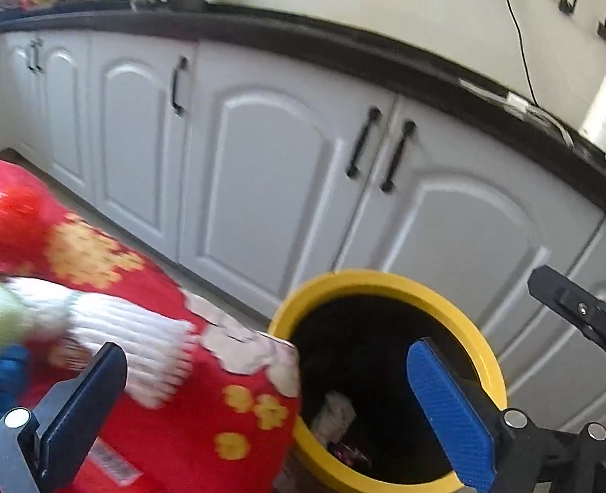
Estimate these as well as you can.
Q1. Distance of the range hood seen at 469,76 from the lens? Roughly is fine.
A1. I can't answer that: there isn't a range hood in the photo.

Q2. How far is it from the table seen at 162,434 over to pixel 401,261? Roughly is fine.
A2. Approximately 517 mm

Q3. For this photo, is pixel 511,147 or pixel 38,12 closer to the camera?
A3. Pixel 511,147

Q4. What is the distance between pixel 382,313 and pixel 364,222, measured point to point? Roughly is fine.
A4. Approximately 220 mm

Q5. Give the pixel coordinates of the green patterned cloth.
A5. There isn't a green patterned cloth in this view.

